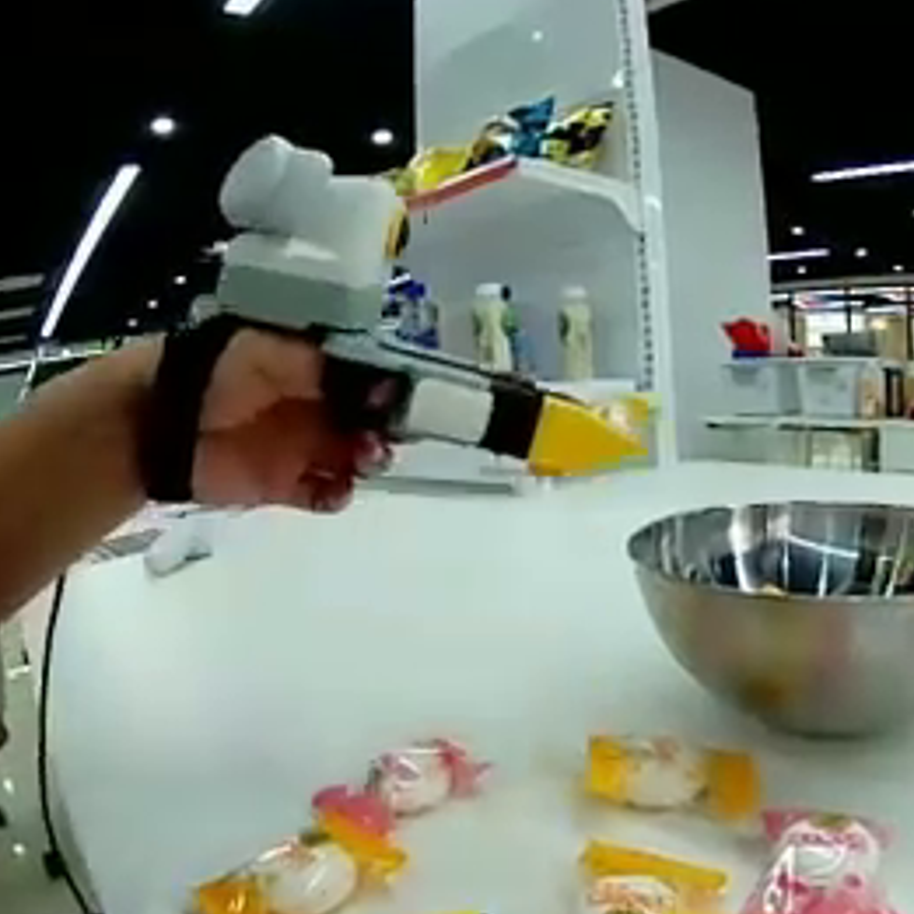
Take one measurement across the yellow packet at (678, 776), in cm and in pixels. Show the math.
Actual size ≈ 7.0 cm
Endpoints: (589, 761), (759, 791)
Size in the image = √((759 - 589)² + (791 - 761)²) = 173 px
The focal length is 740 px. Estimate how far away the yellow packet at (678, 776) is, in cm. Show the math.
Depth = focal length · actual size / size in the image = 740 · 7.0 / 173 = 29.9 cm
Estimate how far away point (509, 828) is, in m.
0.279
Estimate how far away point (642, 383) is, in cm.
132.6
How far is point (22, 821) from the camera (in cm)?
149.4
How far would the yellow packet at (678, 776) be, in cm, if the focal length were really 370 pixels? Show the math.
Depth = focal length · actual size / size in the image = 370 · 7.0 / 173 = 15.0 cm
